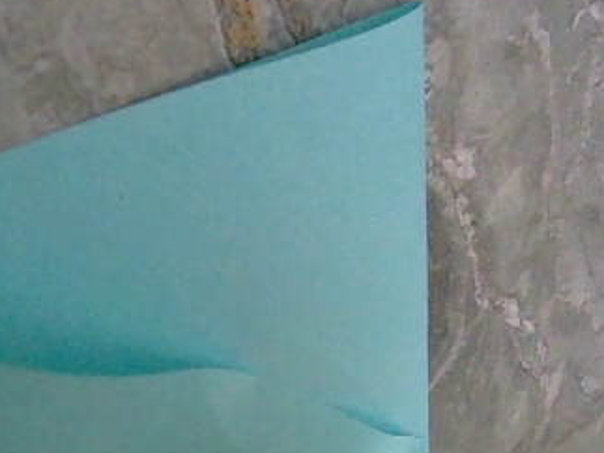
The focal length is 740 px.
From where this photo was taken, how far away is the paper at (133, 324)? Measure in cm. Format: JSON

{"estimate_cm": 6.4}

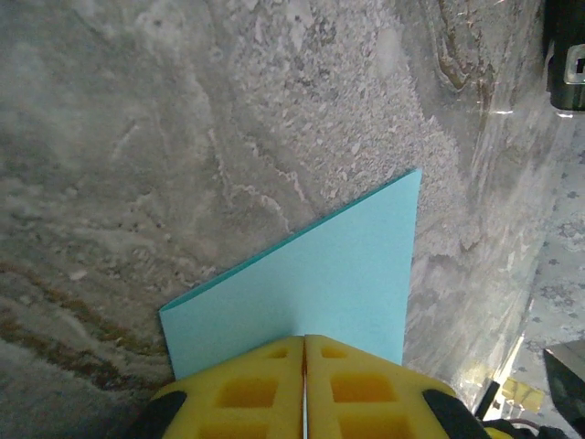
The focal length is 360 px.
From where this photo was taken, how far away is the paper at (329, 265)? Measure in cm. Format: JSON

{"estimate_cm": 9.7}

